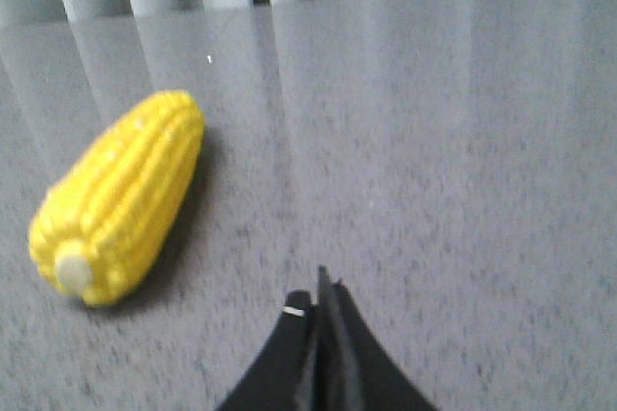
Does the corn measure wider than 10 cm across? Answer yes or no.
no

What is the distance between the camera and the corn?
22.1 cm

